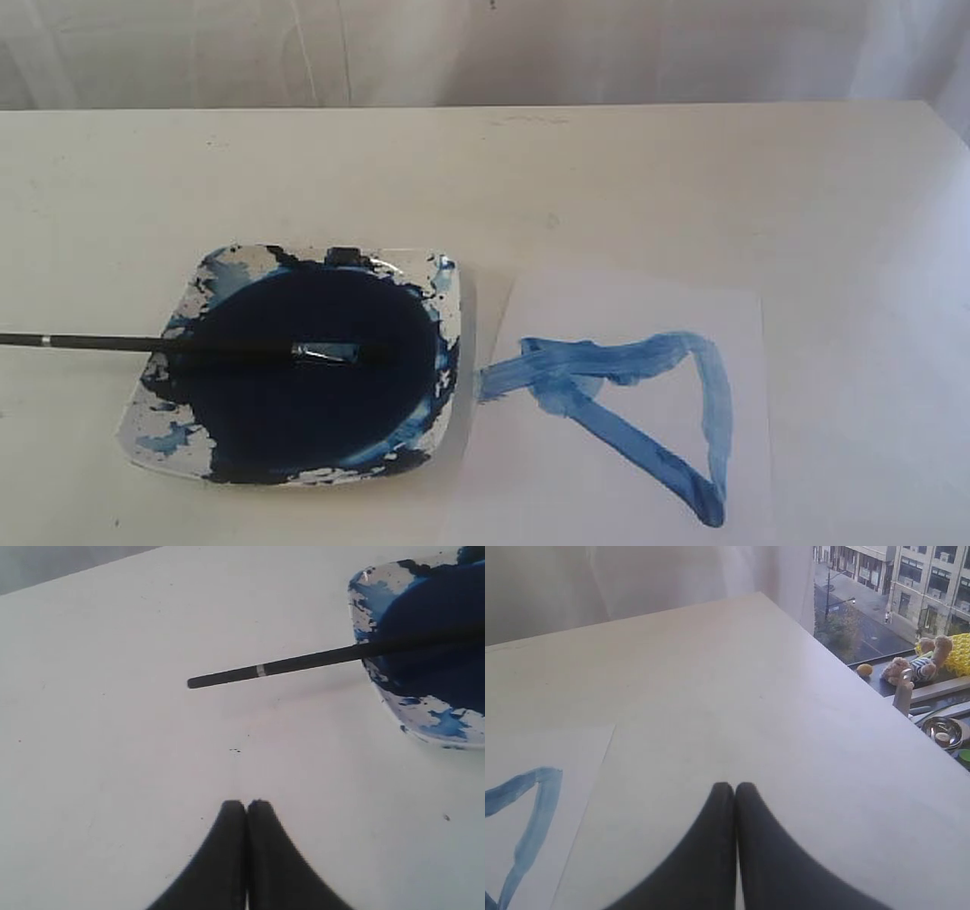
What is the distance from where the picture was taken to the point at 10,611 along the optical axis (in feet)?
2.154

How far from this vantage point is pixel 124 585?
0.614 m

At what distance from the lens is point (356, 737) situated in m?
0.304

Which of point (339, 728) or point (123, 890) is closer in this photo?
point (123, 890)

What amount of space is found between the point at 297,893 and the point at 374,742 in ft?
0.773

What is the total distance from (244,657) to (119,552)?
0.464m

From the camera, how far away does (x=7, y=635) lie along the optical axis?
59.3 centimetres

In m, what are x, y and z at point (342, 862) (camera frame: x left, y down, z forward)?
(-0.054, 0.073, 0.245)

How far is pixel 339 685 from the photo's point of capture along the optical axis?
1.133 feet

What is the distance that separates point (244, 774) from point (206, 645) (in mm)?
178

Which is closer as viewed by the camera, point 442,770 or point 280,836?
point 280,836

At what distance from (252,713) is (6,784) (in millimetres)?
213

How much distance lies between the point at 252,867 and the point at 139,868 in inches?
8.13

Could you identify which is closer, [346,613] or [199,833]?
[199,833]

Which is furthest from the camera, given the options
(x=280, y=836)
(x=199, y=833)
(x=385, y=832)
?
(x=199, y=833)

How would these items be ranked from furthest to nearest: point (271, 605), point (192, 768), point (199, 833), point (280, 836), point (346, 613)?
point (271, 605)
point (346, 613)
point (192, 768)
point (199, 833)
point (280, 836)

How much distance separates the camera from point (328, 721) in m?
0.321

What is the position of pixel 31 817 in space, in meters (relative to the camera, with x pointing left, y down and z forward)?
(0.157, 0.067, 0.336)

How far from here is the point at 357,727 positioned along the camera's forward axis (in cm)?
31.0

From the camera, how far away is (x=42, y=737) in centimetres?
40.5

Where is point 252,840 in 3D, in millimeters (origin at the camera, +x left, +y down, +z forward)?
(-2, 24, 95)

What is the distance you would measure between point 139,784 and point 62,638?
301 mm

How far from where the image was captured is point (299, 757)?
0.304 metres
